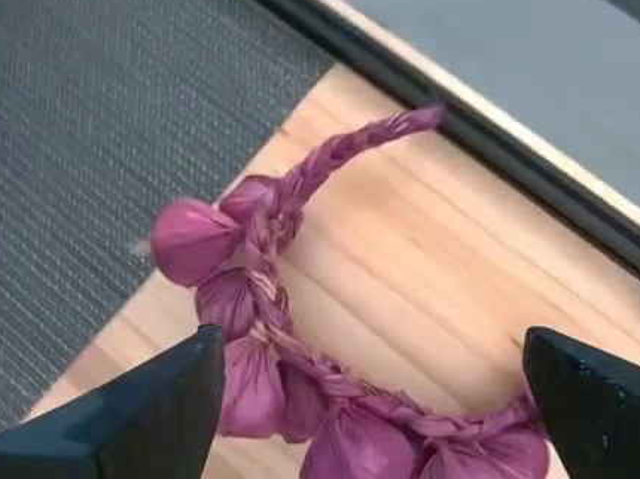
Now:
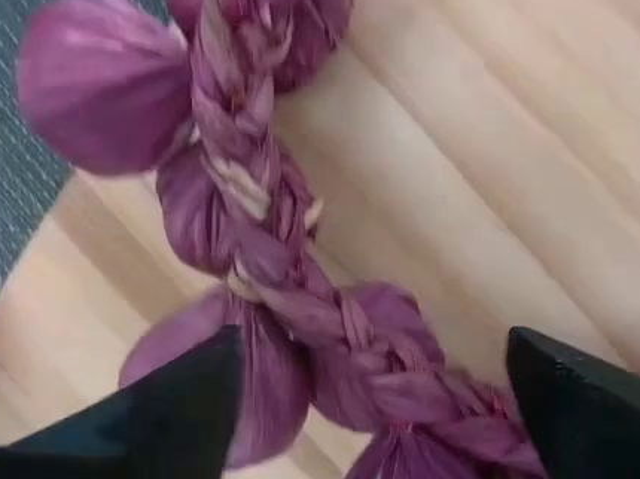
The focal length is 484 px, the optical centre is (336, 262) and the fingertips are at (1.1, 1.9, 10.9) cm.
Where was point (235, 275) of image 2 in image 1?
[255, 329]
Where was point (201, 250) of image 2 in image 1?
[228, 325]
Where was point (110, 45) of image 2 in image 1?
[207, 220]
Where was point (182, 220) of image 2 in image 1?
[219, 306]
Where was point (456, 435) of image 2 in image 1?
[369, 402]
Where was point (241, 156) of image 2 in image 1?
[266, 271]
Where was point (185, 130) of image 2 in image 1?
[223, 264]
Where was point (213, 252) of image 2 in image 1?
[234, 327]
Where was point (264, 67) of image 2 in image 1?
[276, 237]
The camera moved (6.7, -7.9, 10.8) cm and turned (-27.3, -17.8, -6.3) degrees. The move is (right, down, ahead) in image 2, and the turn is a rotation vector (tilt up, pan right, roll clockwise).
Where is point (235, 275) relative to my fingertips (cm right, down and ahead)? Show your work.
Match in image 1: (255, 329)
Lens distortion: small
With the camera's turn undone = (255, 329) rotated by (27.3, 17.8, 6.3) degrees = (415, 89)
Disparity in y = 89 − 275 = -186 px
Pixels from centre = 89 − 262 = -173 px
Depth = (focal length × move down − pixels from centre × move ahead) / disparity = (484 × (-7.9) − (-173) × 10.8) / (-186) = (-3823.6 − (-1868.4)) / (-186) = -1955.2 / (-186) = 10.5 cm
Right of the camera = (x − centre x) × depth / focal length = (235 − 336) × 10.5 / 484 = -2.2 cm
Down from the camera = (y − centre y) × depth / focal length = (275 − 262) × 10.5 / 484 = 0.3 cm
From the fingertips = (right, down, depth) − fingertips = (-2.2, 0.3, 10.5) − (1.1, 1.9, 10.9) = (-3.3, -1.6, -0.4) cm
Between the fingers? maybe
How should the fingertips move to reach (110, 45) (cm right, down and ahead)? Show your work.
Match in image 1: (207, 220)
Lens distortion: small
With the camera's turn undone = (207, 220) rotated by (27.3, 17.8, 6.3) degrees = (374, -47)
Disparity in x = 374 − 110 = 264 px
Pixels from centre = 374 − 336 = 38 px
Depth = (focal length × move right − pixels from centre × move ahead) / disparity = (484 × 6.7 − 38 × 10.8) / 264 = (3242.8 − 410.4) / 264 = 2832.4 / 264 = 10.7 cm
Right of the camera = (x − centre x) × depth / focal length = (110 − 336) × 10.7 / 484 = -5.0 cm
Down from the camera = (y − centre y) × depth / focal length = (45 − 262) × 10.7 / 484 = -4.8 cm
From the fingertips = (right, down, depth) − fingertips = (-5.0, -4.8, 10.7) − (1.1, 1.9, 10.9) = (-6.1, -6.7, -0.2) cm
Between the fingers? no
